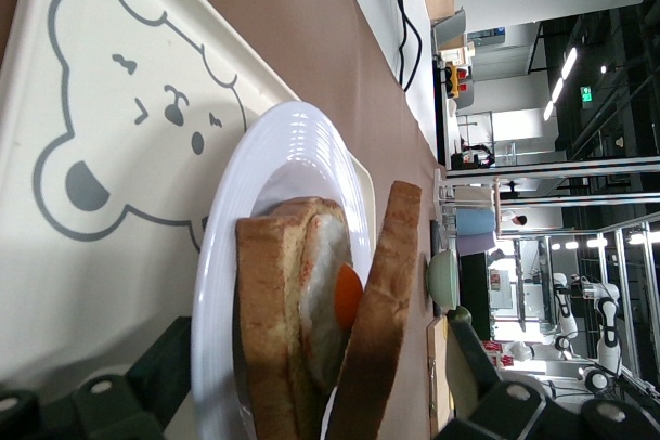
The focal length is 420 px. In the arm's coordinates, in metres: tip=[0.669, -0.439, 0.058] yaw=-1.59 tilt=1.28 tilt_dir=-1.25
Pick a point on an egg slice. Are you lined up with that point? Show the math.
Egg slice: at (324, 297)
Going straight down, the gripper lands at: (295, 342)
Error right in the image ≈ 0.026 m
Error up in the image ≈ 0.016 m
Image right, in the arm's axes = (cos(yaw), sin(yaw)) = (cos(-1.59), sin(-1.59)) = (-0.019, -1.000)
Image up, in the arm's axes = (-sin(yaw), cos(yaw)) = (1.000, -0.019)
Move = error right · image right + error up · image up = 0.026 · (-0.019, -1.000) + 0.016 · (1.000, -0.019) = (0.016, -0.026) m
Goal = tip + move = (0.669, -0.439) + (0.016, -0.026) = (0.685, -0.465) m
Length of the move = √(0.016² + (-0.026)²) = 0.031 m
Lined up (within 0.02 m)? 0.031 ≥ 0.02, so no
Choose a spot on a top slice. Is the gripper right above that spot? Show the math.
Top slice: at (379, 321)
Going straight down, the gripper lands at: (295, 342)
Error right in the image ≈ -0.007 m (measured in the arm's xy plane; from this camera angle, the point appears right of the landing spot)
Error up in the image ≈ 0.009 m
Image right, in the arm's axes = (cos(yaw), sin(yaw)) = (cos(-1.59), sin(-1.59)) = (-0.019, -1.000)
Image up, in the arm's axes = (-sin(yaw), cos(yaw)) = (1.000, -0.019)
Move = error right · image right + error up · image up = -0.007 · (-0.019, -1.000) + 0.009 · (1.000, -0.019) = (0.009, 0.007) m
Goal = tip + move = (0.669, -0.439) + (0.009, 0.007) = (0.678, -0.432) m
Length of the move = √(0.009² + 0.007²) = 0.011 m
Lined up (within 0.02 m)? 0.011 < 0.02, so yes
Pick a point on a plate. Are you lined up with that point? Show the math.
Plate: at (271, 159)
Going straight down, the gripper lands at: (295, 342)
Error right in the image ≈ -0.005 m
Error up in the image ≈ 0.076 m
Image right, in the arm's axes = (cos(yaw), sin(yaw)) = (cos(-1.59), sin(-1.59)) = (-0.019, -1.000)
Image up, in the arm's axes = (-sin(yaw), cos(yaw)) = (1.000, -0.019)
Move = error right · image right + error up · image up = -0.005 · (-0.019, -1.000) + 0.076 · (1.000, -0.019) = (0.076, 0.004) m
Goal = tip + move = (0.669, -0.439) + (0.076, 0.004) = (0.745, -0.435) m
Length of the move = √(0.076² + 0.004²) = 0.076 m
Lined up (within 0.02 m)? 0.076 ≥ 0.02, so no
